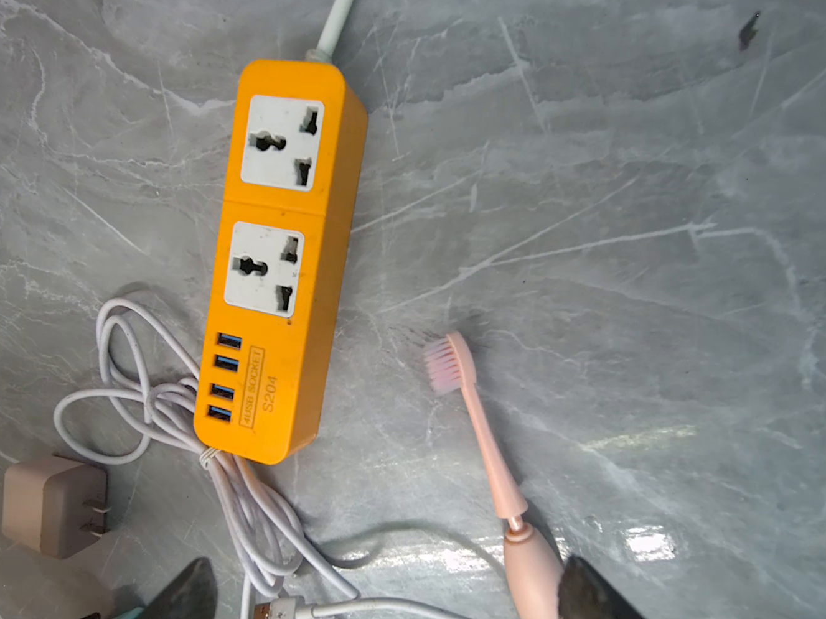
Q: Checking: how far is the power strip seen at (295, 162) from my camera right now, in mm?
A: 175 mm.
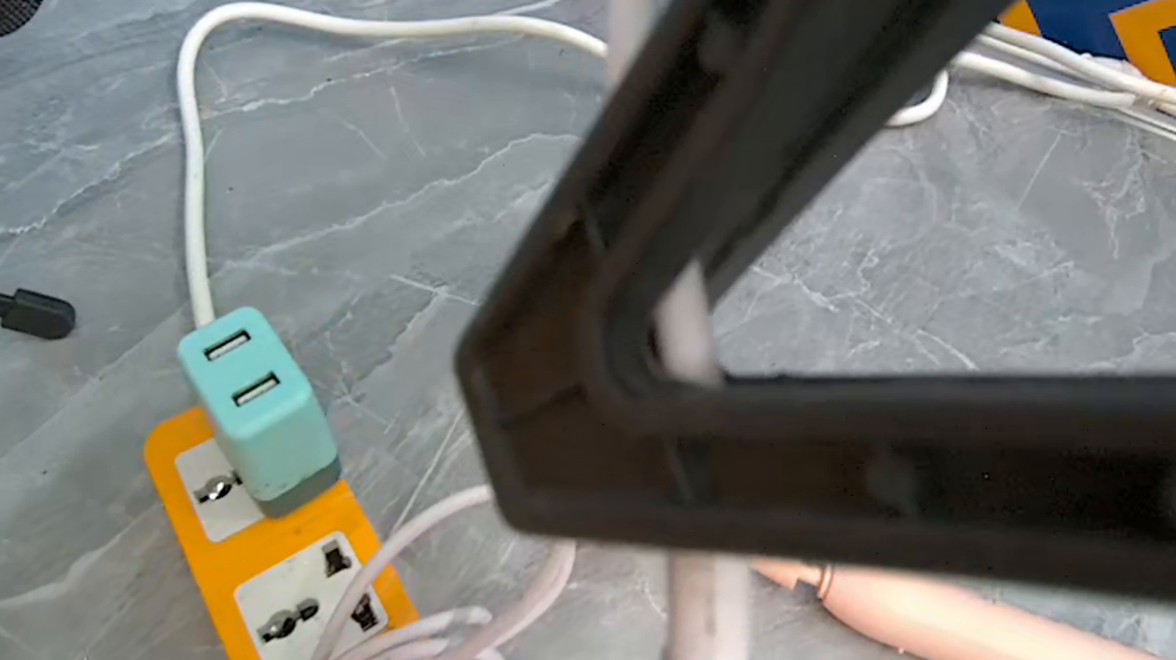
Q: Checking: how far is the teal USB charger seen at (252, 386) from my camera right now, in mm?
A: 260 mm.
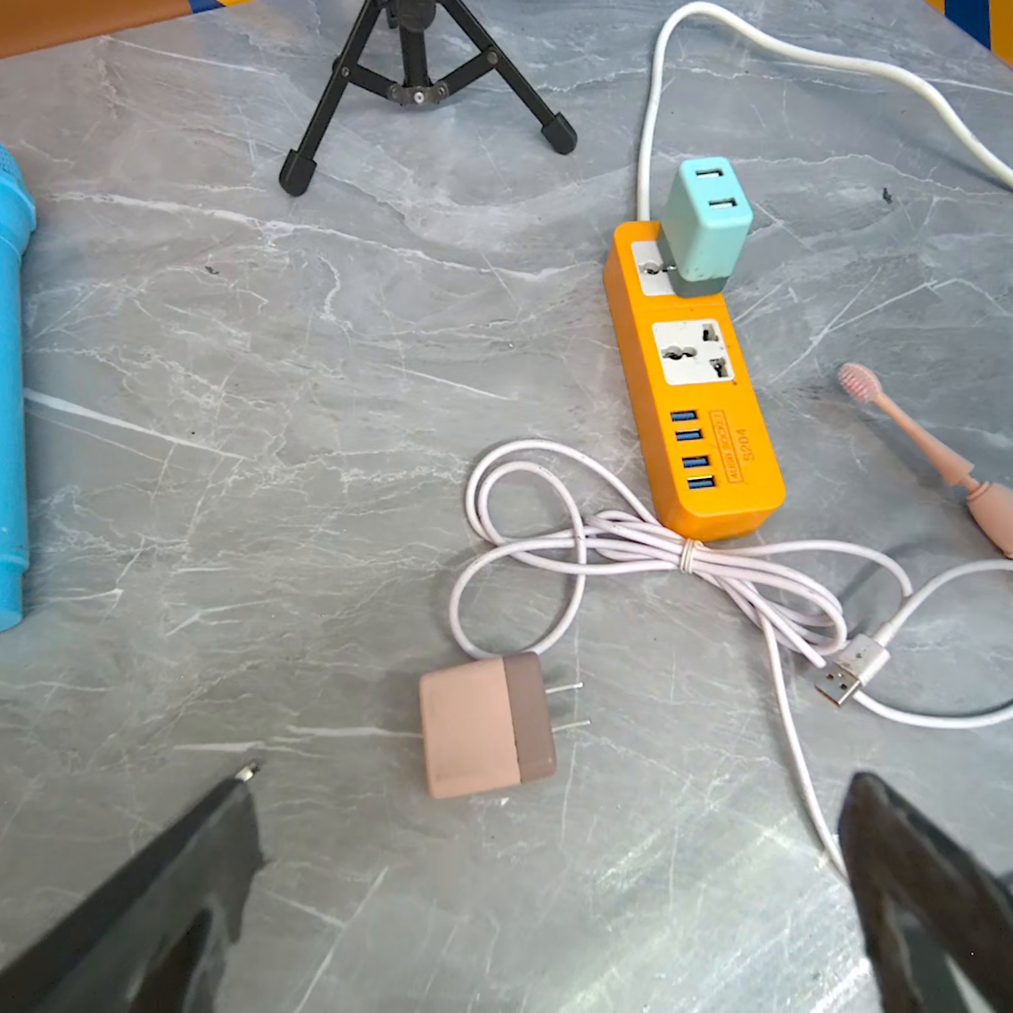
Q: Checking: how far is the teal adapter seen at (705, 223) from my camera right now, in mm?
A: 261 mm.
